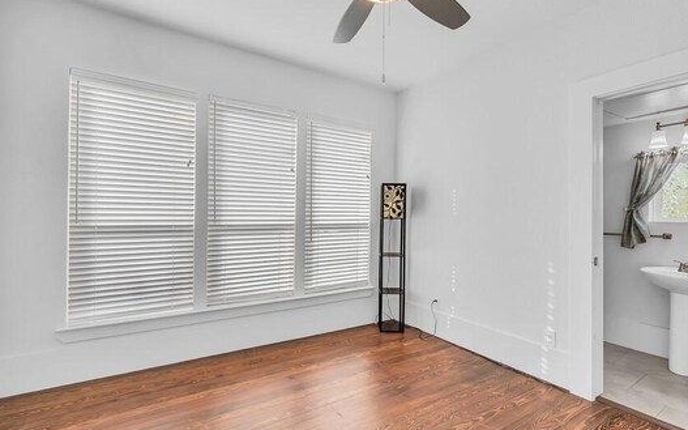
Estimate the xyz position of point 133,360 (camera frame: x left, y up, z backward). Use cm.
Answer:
(162, -112, -293)

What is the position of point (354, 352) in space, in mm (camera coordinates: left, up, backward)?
(-99, -1239, -3368)

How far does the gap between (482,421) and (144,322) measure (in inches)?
99.6

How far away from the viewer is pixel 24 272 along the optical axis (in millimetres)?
2582

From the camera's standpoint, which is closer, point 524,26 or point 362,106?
point 524,26

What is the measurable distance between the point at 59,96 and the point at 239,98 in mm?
1282

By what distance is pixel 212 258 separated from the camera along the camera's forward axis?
10.7 ft

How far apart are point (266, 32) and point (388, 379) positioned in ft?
9.47

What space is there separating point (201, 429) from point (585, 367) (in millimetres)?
2511

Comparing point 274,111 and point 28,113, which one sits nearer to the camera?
point 28,113

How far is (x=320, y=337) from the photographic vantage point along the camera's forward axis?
3759 millimetres

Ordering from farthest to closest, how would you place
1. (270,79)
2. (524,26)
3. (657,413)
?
(270,79) → (524,26) → (657,413)

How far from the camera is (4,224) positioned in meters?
2.53

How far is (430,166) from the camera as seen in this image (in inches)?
155

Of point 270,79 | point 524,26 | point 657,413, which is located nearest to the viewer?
point 657,413

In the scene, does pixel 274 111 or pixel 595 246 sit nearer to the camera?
pixel 595 246

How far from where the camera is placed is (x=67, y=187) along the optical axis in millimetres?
2704

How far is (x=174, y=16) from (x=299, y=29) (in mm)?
926

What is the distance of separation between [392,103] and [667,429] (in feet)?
12.0

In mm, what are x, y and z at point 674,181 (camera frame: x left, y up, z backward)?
(-2972, 305, -3291)

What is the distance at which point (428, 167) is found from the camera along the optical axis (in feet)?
13.0

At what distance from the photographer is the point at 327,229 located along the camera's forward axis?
3.91 m

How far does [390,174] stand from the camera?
172 inches
